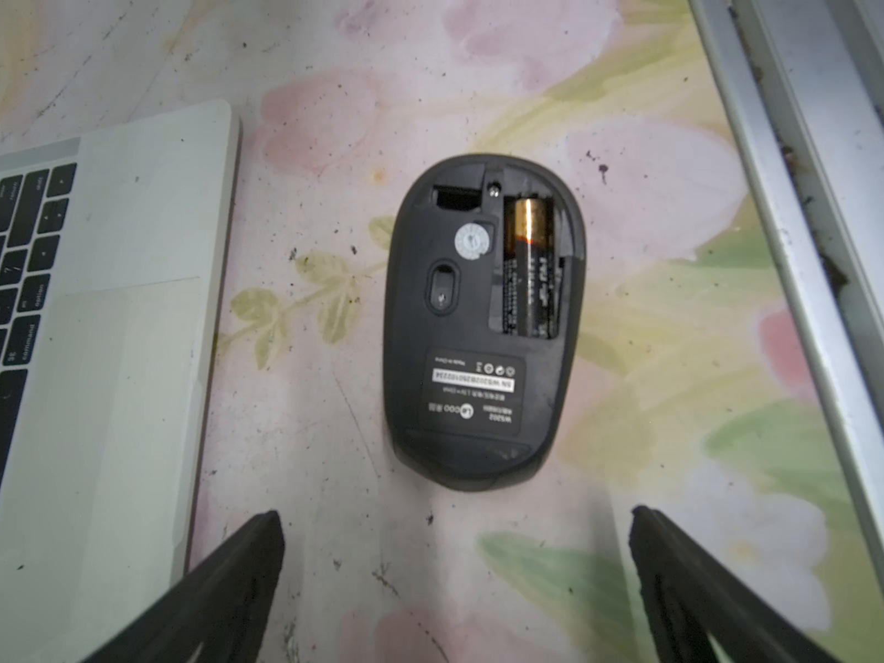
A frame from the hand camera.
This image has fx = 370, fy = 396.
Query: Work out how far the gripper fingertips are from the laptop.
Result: ~22.0 cm
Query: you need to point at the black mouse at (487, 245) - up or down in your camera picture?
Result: up
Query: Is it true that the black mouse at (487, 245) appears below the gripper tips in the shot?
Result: no
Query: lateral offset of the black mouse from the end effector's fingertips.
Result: right 0.9 cm
